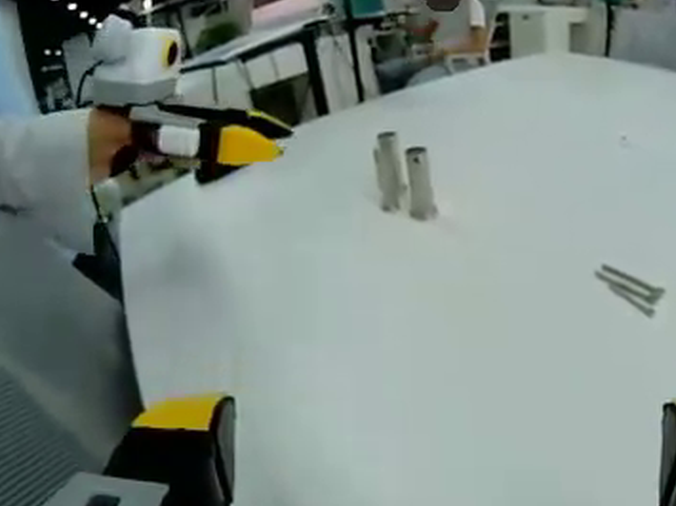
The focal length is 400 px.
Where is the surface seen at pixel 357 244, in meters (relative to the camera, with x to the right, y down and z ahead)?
(0.017, -0.007, 0.353)

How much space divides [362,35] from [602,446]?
2.287 metres

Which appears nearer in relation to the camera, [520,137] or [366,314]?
[366,314]

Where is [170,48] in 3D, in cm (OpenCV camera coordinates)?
(-15.5, -16.8, 29.5)

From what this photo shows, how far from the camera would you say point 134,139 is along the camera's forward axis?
0.981 feet

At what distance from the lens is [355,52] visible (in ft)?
6.143

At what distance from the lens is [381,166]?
0.386 meters

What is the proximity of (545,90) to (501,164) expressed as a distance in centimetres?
35.3

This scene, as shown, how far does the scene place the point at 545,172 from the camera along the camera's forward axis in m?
0.383

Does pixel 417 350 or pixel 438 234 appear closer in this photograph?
pixel 417 350

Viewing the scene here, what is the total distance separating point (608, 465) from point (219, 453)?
17.8 cm

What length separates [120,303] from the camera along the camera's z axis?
37.6 cm

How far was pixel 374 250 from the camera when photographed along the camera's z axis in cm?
34.0

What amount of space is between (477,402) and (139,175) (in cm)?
318.9

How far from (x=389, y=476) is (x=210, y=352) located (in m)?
0.163

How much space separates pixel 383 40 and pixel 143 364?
286.9 centimetres

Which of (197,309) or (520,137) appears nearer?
(197,309)

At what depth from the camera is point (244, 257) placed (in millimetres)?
379

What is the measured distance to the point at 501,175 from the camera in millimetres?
396

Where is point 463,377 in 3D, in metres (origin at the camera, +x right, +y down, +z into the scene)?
(0.069, 0.073, 0.215)

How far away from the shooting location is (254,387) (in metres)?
0.249

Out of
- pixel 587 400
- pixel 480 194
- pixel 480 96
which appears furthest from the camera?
pixel 480 96

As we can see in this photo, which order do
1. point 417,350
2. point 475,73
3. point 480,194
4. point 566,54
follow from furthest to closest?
point 566,54 → point 475,73 → point 480,194 → point 417,350
